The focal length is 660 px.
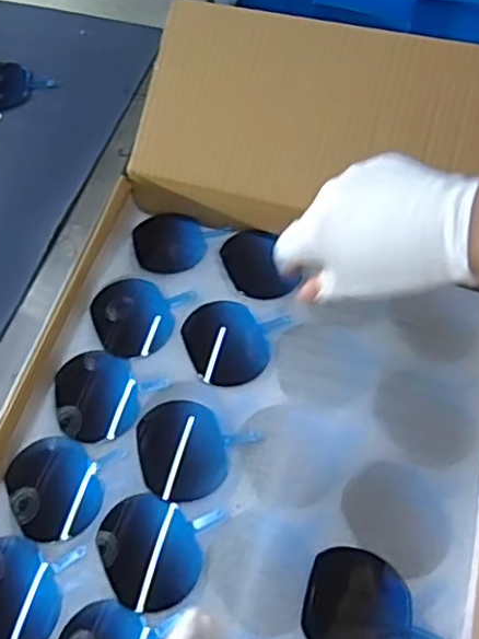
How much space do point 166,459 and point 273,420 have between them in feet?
0.247

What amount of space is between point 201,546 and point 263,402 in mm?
100

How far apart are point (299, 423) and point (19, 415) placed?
18.5 cm

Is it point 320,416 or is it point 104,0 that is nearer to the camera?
point 320,416

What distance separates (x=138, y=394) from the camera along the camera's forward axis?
463 millimetres

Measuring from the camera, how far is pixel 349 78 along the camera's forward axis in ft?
1.642

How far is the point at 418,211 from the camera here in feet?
1.226

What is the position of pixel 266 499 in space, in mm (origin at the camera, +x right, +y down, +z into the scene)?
(14, 109, 440)

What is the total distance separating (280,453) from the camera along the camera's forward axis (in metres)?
0.453

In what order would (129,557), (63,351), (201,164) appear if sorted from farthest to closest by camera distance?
(201,164)
(63,351)
(129,557)

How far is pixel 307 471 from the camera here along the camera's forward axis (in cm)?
45.0

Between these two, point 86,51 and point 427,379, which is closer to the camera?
point 427,379

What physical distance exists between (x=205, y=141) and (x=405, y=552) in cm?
30.9

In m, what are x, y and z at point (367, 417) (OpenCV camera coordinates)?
(0.081, 0.061, 0.466)

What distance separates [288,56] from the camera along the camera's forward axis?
0.500 metres

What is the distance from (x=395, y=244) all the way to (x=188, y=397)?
0.573 feet

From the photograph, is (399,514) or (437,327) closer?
(399,514)

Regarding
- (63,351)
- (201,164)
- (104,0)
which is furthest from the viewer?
(104,0)

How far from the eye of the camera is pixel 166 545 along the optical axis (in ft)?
1.392

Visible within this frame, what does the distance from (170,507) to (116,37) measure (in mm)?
417

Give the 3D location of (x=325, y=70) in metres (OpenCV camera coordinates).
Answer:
(0.066, -0.191, 0.501)

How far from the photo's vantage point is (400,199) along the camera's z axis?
1.249 ft

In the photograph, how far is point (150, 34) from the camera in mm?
590
